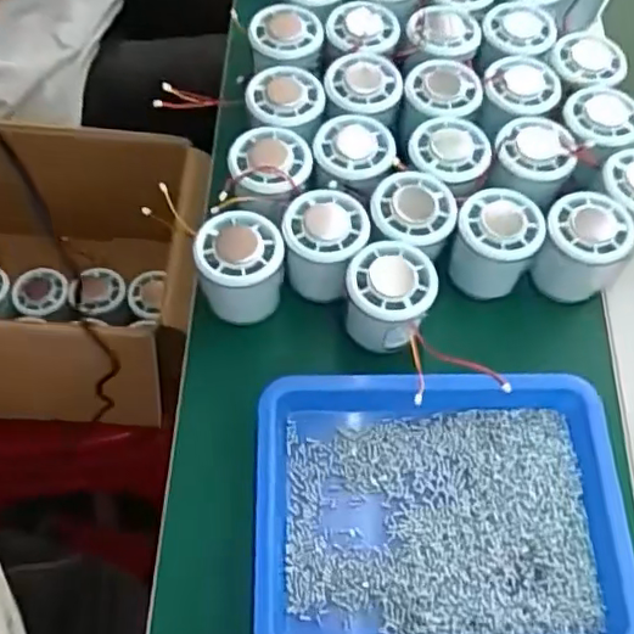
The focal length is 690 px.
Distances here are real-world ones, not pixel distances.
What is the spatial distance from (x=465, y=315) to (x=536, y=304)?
5.1cm

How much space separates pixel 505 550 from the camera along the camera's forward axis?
40.4cm

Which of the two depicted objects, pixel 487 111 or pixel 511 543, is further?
pixel 487 111

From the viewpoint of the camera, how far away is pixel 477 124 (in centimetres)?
51.3

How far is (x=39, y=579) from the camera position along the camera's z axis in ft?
1.61

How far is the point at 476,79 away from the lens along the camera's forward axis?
1.741 feet

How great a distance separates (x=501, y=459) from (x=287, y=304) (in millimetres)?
181

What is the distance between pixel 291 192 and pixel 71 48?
44.3 cm

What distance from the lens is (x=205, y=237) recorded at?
45.9 centimetres

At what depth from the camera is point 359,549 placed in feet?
1.33

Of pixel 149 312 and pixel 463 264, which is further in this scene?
pixel 149 312

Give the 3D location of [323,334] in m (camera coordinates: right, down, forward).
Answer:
(0.005, 0.013, 0.493)

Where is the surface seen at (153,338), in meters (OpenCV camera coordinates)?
(-0.136, 0.019, 0.582)

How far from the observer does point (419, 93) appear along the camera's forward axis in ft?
1.73

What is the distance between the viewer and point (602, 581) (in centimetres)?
39.7

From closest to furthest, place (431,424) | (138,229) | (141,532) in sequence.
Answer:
(431,424), (138,229), (141,532)

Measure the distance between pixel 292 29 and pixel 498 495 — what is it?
14.87 inches

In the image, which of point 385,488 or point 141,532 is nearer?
point 385,488

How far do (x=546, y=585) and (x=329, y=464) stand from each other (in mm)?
149

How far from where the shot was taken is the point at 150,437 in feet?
2.43

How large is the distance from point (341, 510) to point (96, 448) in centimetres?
39.8

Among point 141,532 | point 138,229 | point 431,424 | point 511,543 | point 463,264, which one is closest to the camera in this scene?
point 511,543

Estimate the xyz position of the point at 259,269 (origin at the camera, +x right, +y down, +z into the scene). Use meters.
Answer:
(-0.036, -0.029, 0.445)
